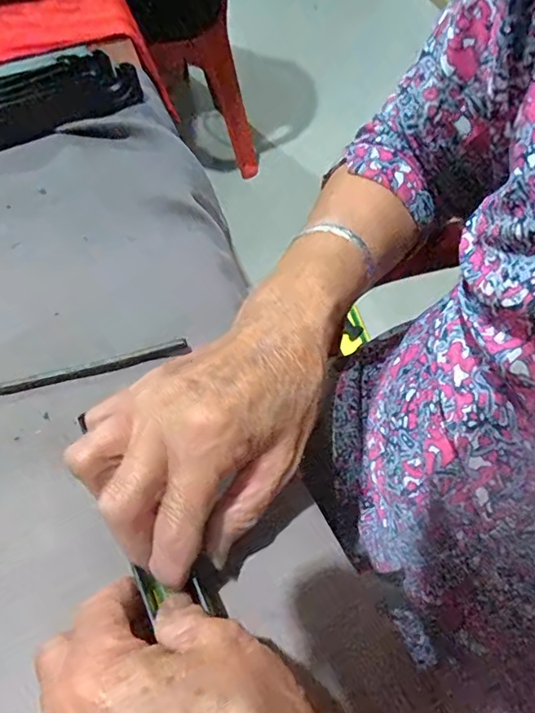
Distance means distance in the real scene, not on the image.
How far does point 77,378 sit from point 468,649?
0.278 metres

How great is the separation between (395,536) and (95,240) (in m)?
0.306

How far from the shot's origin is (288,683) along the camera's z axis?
0.160m

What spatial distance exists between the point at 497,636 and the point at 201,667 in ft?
0.598

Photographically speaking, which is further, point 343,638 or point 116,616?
point 343,638

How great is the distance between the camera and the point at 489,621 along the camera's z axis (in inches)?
10.21

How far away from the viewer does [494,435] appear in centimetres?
23.8

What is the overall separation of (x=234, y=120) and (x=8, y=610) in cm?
135.4

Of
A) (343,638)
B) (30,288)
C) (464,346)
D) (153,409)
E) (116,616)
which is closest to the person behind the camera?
(116,616)

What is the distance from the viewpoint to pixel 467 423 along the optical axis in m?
0.245

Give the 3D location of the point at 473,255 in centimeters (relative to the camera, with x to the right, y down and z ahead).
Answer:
(10.8, -5.2, 26.1)

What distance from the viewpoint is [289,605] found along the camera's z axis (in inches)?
9.32

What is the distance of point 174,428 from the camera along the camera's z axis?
0.669ft

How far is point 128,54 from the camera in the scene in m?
0.591

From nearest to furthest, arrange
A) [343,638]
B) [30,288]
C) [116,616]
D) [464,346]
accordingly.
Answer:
[116,616] → [464,346] → [343,638] → [30,288]

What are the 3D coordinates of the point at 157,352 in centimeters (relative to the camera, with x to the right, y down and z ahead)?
(-6.8, -0.2, 32.4)

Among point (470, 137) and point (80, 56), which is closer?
point (470, 137)

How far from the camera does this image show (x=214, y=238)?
40.0 cm

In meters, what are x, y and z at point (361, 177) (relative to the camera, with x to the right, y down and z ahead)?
(0.061, -0.113, 0.325)

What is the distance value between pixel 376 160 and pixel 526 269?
0.484 ft

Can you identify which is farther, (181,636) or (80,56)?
(80,56)

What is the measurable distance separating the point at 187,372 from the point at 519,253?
15.7 cm

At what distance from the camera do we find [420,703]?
284 mm
